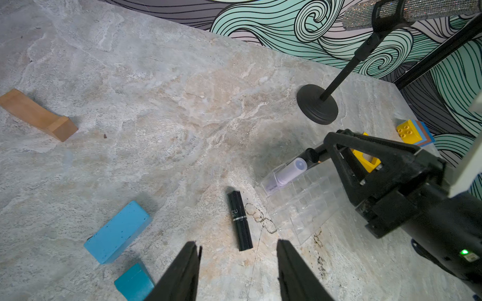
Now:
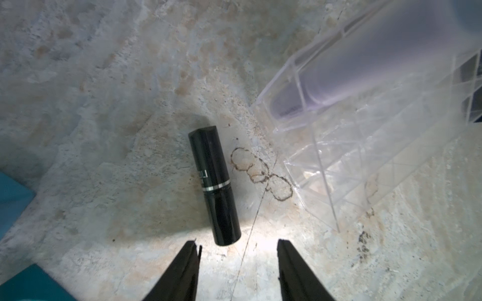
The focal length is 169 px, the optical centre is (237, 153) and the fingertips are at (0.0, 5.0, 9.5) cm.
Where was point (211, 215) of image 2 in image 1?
[237, 234]
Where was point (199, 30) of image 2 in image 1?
[231, 153]
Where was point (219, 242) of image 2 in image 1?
[242, 249]
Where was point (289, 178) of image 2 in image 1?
[273, 221]
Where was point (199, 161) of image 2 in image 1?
[232, 204]
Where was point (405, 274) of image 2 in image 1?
[352, 290]
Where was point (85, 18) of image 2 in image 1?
[188, 147]
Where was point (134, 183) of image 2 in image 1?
[199, 218]
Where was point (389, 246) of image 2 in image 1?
[337, 268]
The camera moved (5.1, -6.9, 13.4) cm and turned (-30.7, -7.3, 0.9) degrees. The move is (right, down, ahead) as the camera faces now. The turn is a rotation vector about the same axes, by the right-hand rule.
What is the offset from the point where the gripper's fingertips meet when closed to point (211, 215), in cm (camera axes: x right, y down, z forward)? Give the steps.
In image 1: (237, 234)
Lens distortion: small
With the camera's turn undone = (237, 234) rotated by (30.7, 7.3, -0.9) degrees = (259, 138)
Disparity in y = 138 - 215 = -77 px
Pixels from centre = 138 - 153 = -15 px
Depth = (focal length * move down - pixels from centre * move ahead) / disparity = (169 * (-6.9) - (-15) * 13.4) / (-77) = (-1166.1 - (-201)) / (-77) = -965.1 / (-77) = 12.5 cm
Right of the camera: about -2.0 cm
Down from the camera: about 4.4 cm
Offset = (right, down, depth) - fingertips = (-2.0, 4.4, 12.5) - (0.0, 5.0, 9.5) = (-2.0, -0.6, 3.0) cm
Would closing now pinch that exact spot? no
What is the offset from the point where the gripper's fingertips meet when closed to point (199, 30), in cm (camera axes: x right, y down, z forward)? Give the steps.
In image 1: (231, 153)
Lens distortion: small
With the camera's turn undone = (231, 153) rotated by (30.7, 7.3, -0.9) degrees = (253, 52)
Disparity in x = 253 - 199 = 54 px
Pixels from centre = 253 - 237 = 16 px
Depth = (focal length * move right - pixels from centre * move ahead) / disparity = (169 * 5.1 - 16 * 13.4) / 54 = (861.9 - 214.4) / 54 = 647.5 / 54 = 12.0 cm
Right of the camera: about -2.7 cm
Down from the camera: about -8.1 cm
Offset = (right, down, depth) - fingertips = (-2.7, -8.1, 12.0) - (0.0, 5.0, 9.5) = (-2.7, -13.1, 2.5) cm
Would closing now pinch that exact spot? no
